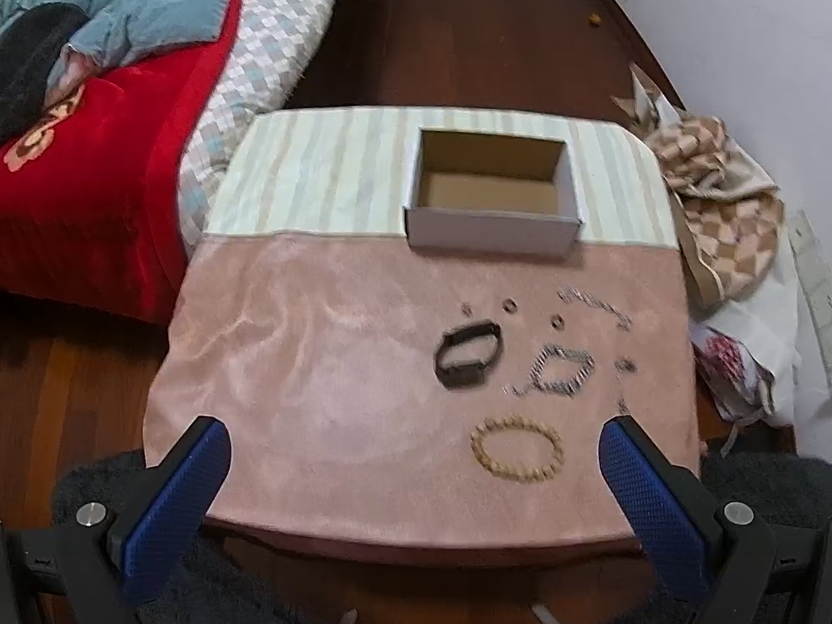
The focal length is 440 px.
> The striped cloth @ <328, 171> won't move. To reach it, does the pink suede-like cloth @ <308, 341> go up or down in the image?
Up
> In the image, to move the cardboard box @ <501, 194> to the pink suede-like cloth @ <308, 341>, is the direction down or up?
Down
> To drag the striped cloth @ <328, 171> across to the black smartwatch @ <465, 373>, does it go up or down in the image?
Down
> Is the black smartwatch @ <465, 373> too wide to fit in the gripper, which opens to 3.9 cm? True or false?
True
